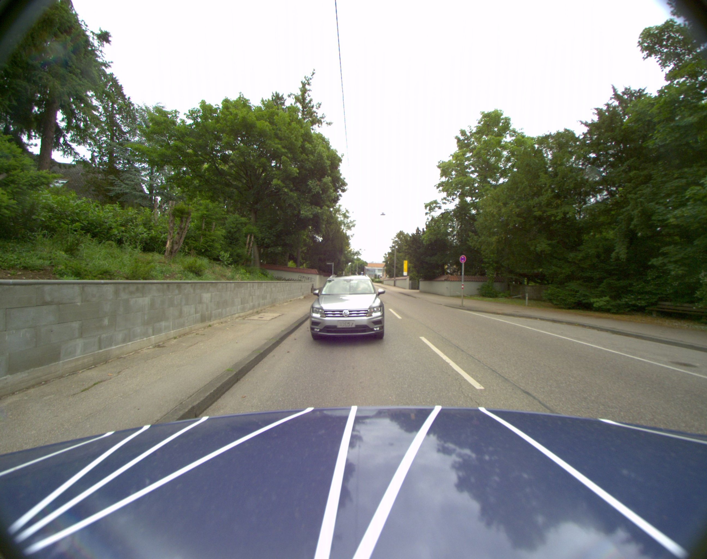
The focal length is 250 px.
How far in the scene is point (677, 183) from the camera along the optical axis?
8.78 metres

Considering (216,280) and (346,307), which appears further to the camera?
(216,280)

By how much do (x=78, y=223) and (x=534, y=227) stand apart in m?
21.4

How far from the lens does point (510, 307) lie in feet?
48.7

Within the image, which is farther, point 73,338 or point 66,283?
point 66,283

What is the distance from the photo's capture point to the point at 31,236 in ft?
18.6

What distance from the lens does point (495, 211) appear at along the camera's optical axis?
13.1 meters

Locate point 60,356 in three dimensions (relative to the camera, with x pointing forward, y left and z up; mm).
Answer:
(3291, 3898, -984)

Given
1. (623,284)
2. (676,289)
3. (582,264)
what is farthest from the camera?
(582,264)

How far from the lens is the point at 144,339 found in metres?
4.62

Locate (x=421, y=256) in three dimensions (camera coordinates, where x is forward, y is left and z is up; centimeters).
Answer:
(2653, -707, 278)

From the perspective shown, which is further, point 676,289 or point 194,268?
point 676,289

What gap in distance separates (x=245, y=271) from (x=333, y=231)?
14.7 m

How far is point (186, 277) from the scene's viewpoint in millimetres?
7925

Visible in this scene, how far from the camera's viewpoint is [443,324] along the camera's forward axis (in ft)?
29.0

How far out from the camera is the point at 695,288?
949 cm

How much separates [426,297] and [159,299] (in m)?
20.7

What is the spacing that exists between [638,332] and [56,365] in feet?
46.0

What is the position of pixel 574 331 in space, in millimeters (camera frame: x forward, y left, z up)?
(8603, -7601, -1700)

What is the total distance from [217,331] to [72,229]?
4897 mm

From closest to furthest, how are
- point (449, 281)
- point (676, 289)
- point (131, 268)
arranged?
point (131, 268), point (676, 289), point (449, 281)

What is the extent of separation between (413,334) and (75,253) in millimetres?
8352

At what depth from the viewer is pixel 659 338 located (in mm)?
7384
